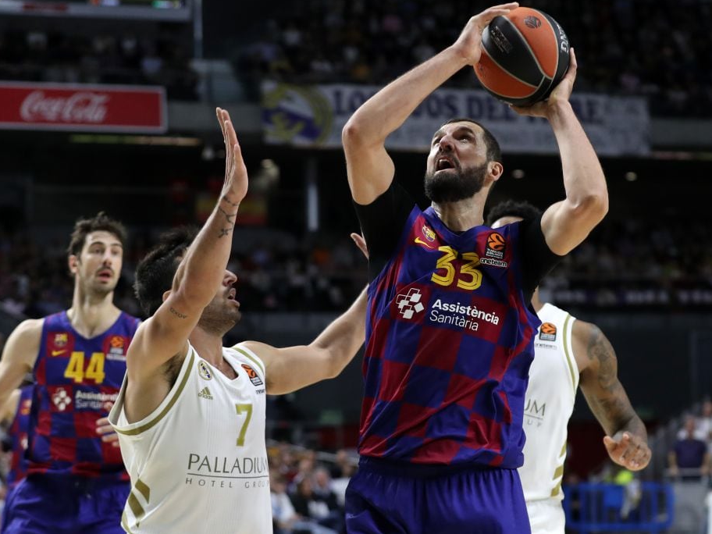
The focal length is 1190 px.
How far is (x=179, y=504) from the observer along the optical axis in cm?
449

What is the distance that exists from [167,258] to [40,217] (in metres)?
25.6

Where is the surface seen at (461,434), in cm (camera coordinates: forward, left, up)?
(410, -36, -58)

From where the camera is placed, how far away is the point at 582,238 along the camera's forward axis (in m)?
4.14

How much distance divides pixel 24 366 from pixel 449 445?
3.76 metres

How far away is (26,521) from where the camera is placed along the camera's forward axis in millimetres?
6559

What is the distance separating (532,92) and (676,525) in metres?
16.6

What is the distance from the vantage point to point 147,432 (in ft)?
14.8

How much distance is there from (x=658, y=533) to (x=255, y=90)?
42.2ft

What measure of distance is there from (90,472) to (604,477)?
1553 centimetres

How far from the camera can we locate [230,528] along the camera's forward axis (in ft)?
14.8

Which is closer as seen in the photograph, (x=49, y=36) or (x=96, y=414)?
(x=96, y=414)

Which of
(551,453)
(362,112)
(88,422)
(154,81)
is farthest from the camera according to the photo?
(154,81)

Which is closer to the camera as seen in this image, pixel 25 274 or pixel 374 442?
pixel 374 442

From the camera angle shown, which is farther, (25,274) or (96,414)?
(25,274)

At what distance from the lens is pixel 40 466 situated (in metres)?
6.73

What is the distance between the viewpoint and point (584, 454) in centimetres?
2610

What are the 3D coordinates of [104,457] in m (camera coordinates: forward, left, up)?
(6.67, 1.41, -1.07)

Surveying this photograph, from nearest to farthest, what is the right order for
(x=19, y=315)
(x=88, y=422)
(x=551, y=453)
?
(x=551, y=453), (x=88, y=422), (x=19, y=315)

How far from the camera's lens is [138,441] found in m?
4.54

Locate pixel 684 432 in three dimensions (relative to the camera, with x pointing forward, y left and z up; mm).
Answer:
(20932, -5764, -2899)

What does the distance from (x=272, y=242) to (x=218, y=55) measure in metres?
5.53

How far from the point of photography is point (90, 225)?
7.16 meters
